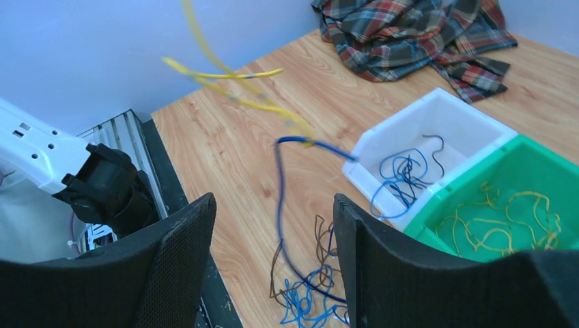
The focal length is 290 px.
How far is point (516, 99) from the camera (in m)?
0.483
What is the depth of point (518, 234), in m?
0.354
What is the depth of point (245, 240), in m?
0.421
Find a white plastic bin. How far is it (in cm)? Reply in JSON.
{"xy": [439, 115], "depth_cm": 43.9}
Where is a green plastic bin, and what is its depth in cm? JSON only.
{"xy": [509, 222], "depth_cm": 36.4}
